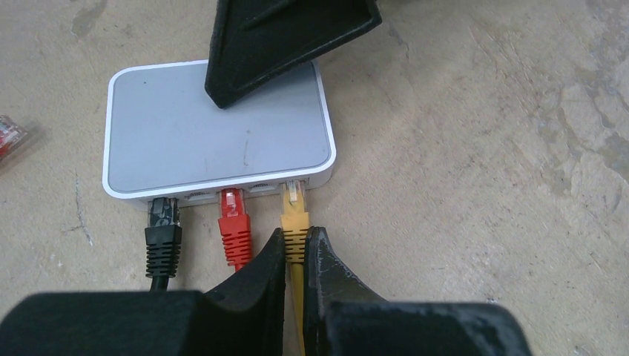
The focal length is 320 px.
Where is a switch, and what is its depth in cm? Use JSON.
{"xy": [185, 141], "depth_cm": 14.3}
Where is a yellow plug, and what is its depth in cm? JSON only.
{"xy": [294, 204], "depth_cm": 14.6}
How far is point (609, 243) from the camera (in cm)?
16.6
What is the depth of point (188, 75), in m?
0.156
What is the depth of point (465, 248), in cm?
16.1
